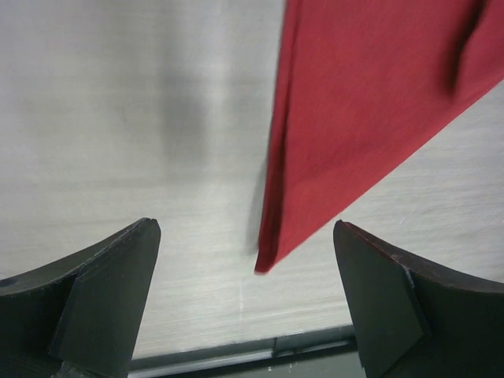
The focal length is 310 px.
Moving straight along its axis, the tool tip reaches the level of the cloth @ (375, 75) after 121 mm.
Taken left-right from the claw, the cloth is located 92 mm right.
